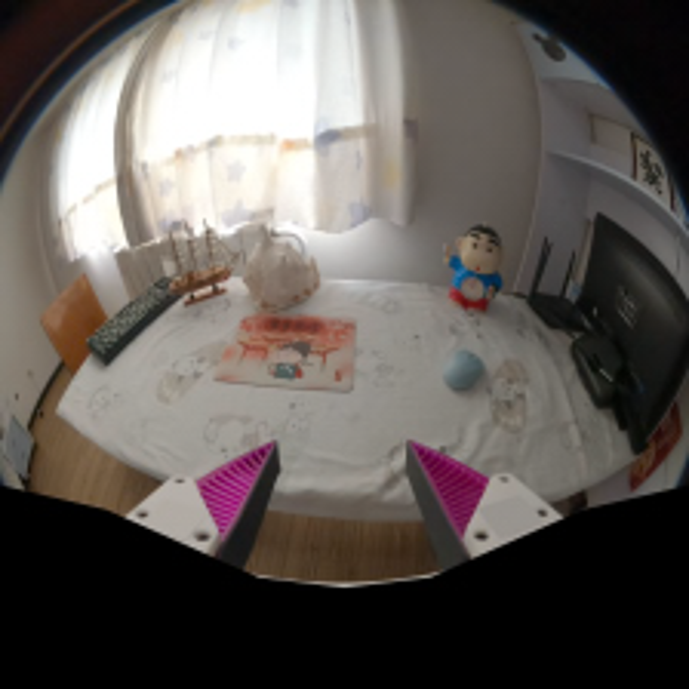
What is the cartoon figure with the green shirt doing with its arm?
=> Its shirt is blue, not green; one arm is raised.
How far back from the lens is the spot at (278, 266)? Answer in a sentence.
=> From the lens, the spot at (278, 266) is about 56.3cm away.
How far away does the spot at (462, 370) sit from the point where this was shot? Answer in a sentence.
=> In camera coordinates, the spot at (462, 370) has a depth of 43.9cm.
Is the white tablecloth at (370, 416) nearer the camera than the spot at (130, 324), or is it the reverse? Answer in a sentence.
=> Looking at the white tablecloth at (370, 416) and the spot at (130, 324), the camera sits closer to the white tablecloth.
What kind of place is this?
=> It is a room indoors, with a cloth-covered table near a curtained window.
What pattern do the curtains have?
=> The curtains have star shapes on them.
